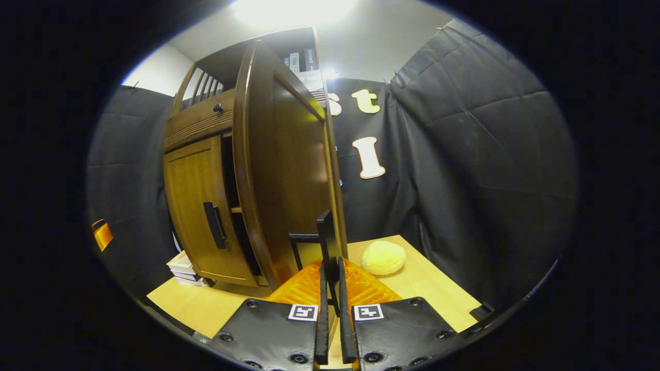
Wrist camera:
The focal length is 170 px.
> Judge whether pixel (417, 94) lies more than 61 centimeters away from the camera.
Yes
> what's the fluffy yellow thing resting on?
the wooden table
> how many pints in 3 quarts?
6 pints
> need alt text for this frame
Fisheye view from a gripper facing a brown wooden cabinet on a table, with black curtains behind.
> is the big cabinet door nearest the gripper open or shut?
open
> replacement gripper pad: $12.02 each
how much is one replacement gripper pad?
$12.02
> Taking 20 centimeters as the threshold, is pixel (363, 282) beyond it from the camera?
No
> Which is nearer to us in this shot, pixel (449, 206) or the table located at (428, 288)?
table located at (428, 288)
